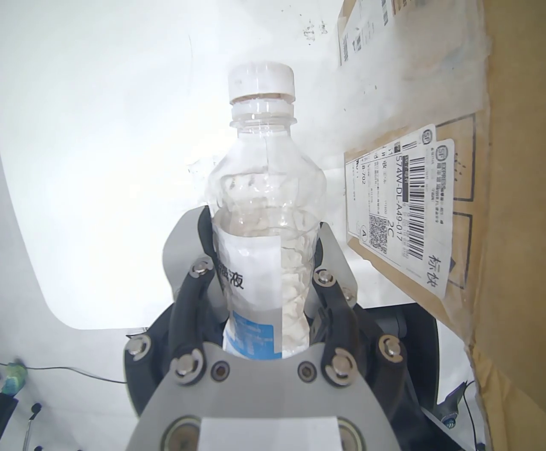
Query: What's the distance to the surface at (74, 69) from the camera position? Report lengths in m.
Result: 0.205
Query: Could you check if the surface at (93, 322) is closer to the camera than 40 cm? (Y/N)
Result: Y
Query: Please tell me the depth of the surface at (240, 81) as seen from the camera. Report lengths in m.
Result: 0.086
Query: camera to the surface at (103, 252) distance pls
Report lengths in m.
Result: 0.254
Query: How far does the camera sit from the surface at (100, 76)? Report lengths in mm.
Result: 207
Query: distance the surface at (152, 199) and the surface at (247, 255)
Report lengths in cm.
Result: 19.6
